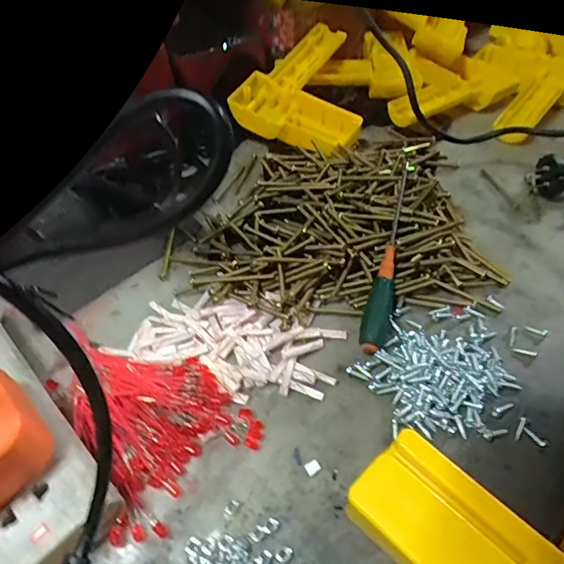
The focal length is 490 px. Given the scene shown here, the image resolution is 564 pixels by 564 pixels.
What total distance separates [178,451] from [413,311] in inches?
6.77

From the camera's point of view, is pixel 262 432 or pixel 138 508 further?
pixel 262 432

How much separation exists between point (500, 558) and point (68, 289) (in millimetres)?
296

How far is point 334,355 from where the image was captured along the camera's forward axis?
30.6cm

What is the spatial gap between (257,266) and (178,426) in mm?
120

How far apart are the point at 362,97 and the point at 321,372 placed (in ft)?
1.042

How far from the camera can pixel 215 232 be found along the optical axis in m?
0.367

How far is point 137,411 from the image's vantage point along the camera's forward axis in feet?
0.898

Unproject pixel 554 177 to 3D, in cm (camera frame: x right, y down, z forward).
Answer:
(21.6, -8.3, 39.0)

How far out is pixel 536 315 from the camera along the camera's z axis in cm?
32.6

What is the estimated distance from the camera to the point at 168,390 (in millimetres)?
281

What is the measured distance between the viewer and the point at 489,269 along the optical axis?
350 mm

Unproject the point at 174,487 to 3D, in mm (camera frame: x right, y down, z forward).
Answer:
(-55, 105, 252)

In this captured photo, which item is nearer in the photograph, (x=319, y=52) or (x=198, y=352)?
(x=198, y=352)

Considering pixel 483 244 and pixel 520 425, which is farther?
pixel 483 244

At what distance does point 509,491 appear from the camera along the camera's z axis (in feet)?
0.820

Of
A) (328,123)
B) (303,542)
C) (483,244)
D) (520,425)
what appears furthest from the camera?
(328,123)

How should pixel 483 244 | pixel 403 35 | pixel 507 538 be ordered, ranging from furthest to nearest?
pixel 403 35 > pixel 483 244 > pixel 507 538

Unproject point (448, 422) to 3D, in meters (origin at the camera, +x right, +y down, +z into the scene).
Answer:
(0.091, 0.077, 0.270)

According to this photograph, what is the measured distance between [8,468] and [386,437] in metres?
0.184

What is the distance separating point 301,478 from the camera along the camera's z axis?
0.257 metres

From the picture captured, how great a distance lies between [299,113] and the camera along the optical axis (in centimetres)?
45.9

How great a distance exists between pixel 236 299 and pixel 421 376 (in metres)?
0.127
